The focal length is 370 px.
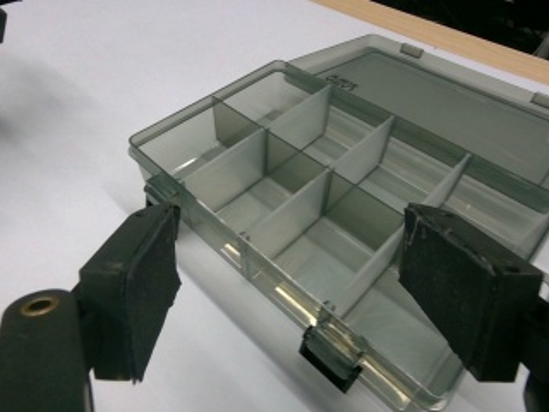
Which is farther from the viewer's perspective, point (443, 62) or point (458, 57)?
point (458, 57)

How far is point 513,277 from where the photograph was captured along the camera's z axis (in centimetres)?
6.7

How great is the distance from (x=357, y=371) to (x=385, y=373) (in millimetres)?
11

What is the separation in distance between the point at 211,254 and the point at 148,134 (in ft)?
0.264

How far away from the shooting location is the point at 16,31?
379 mm

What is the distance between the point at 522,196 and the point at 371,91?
147 mm

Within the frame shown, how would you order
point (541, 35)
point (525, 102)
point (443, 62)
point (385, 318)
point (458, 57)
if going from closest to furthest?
point (385, 318)
point (525, 102)
point (443, 62)
point (458, 57)
point (541, 35)

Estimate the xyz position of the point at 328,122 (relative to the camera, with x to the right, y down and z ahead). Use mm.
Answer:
(39, -61, 273)

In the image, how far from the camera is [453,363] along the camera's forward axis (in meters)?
0.147

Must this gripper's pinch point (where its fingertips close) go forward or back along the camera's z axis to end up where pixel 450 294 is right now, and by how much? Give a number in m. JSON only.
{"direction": "back", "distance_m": 0.032}

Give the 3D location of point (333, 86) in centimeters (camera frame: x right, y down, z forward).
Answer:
(3.9, -8.0, 25.2)

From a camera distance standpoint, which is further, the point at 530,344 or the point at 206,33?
the point at 206,33

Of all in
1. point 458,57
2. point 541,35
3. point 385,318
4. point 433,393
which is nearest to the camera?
point 433,393

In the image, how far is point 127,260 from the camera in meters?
0.068

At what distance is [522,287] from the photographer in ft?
0.222

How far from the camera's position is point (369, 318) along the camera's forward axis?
18.9 centimetres

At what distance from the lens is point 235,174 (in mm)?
223

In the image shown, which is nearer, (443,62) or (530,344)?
(530,344)

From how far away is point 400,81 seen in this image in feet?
1.061

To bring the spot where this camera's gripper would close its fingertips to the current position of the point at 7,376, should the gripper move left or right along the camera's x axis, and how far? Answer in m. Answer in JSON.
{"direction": "left", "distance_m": 0.039}

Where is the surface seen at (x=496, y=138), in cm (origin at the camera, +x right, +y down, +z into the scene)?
(16.0, -4.9, 27.6)

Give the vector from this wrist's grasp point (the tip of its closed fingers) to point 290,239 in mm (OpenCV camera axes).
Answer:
(6, 13, 101)

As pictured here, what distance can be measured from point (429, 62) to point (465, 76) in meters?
0.034

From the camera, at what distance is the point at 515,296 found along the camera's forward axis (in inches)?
2.68

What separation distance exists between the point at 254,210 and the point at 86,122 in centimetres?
16.1

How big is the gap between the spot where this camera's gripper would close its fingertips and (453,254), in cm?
4.8

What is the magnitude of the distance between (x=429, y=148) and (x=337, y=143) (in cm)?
6.8
